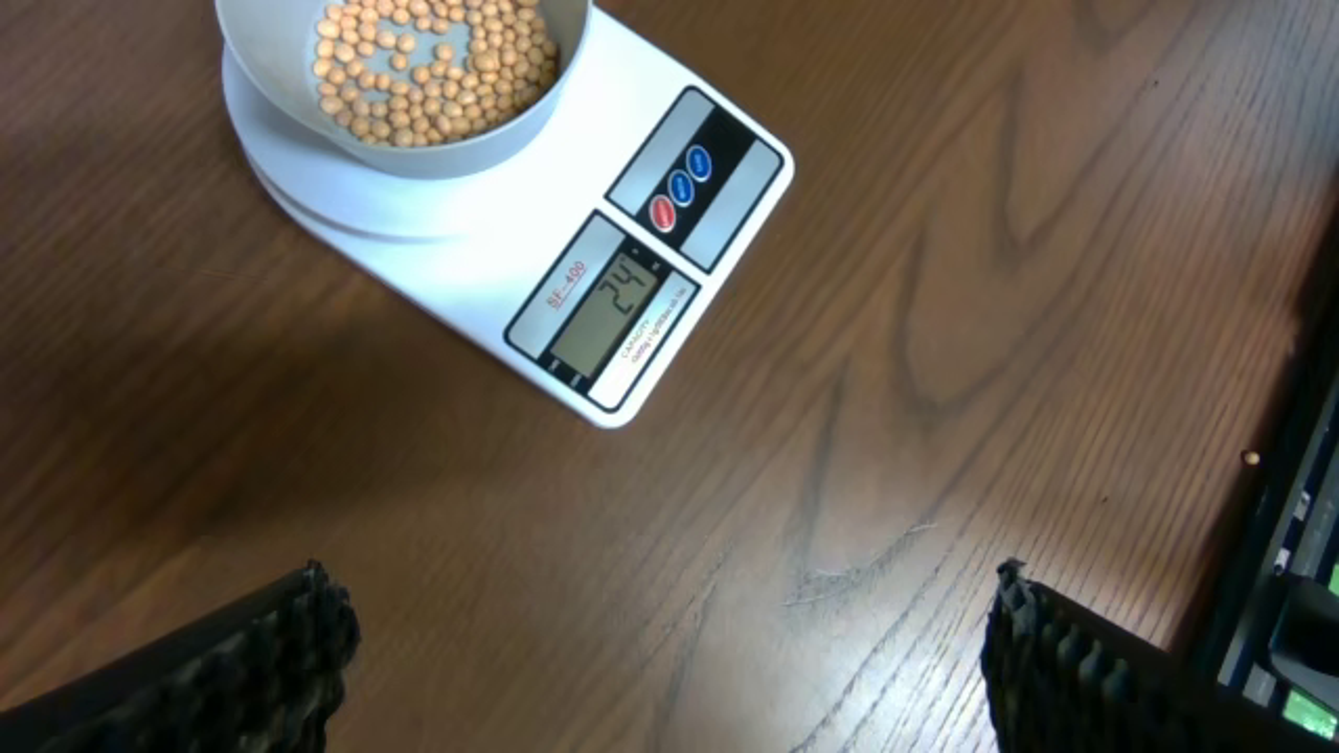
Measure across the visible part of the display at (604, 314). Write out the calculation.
Physical span ≈ 5.0 cm
Endpoints: (570, 363), (639, 266)
Span in pixels = √((639 - 570)² + (363 - 266)²) = 119 px
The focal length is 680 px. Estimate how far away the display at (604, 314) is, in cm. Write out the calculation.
Depth = focal length · physical span / span in pixels = 680 · 5.0 / 119 = 28.6 cm
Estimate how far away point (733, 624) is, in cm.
28.3
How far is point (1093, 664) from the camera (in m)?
0.076
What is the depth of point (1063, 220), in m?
0.340
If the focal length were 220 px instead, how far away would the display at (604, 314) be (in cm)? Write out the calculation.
Depth = focal length · physical span / span in pixels = 220 · 5.0 / 119 = 9.2 cm
